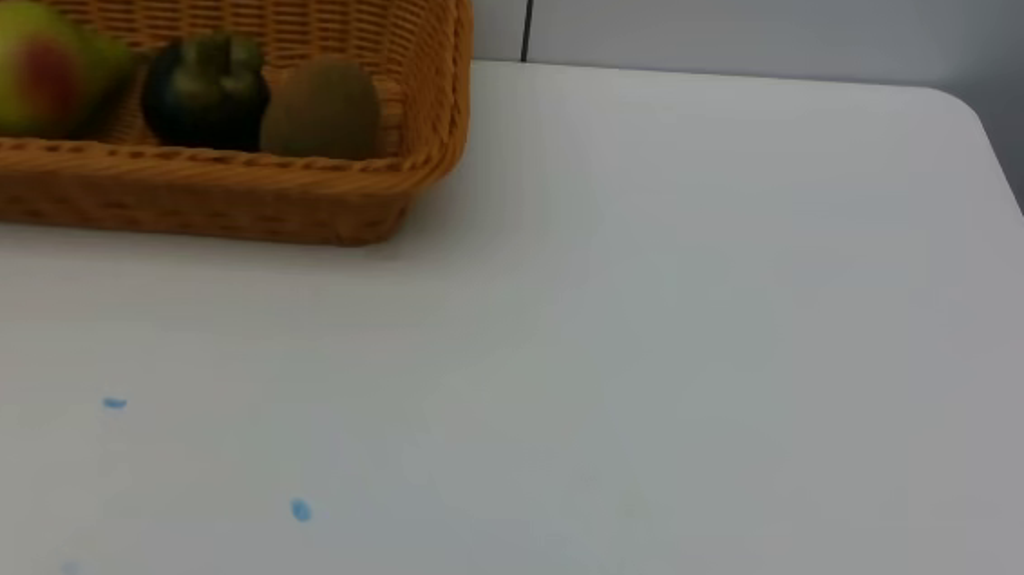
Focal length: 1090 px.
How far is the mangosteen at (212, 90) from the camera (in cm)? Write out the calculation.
True size ≈ 6.2 cm
Edges: (146, 86), (269, 94)
Size in the image = √((269 - 146)² + (94 - 86)²) = 123 px
Distance = focal length × true size / size in the image = 1090 × 6.2 / 123 = 54.9 cm
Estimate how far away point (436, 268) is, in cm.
58.5
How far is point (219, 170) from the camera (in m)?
0.51
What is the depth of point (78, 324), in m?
0.54
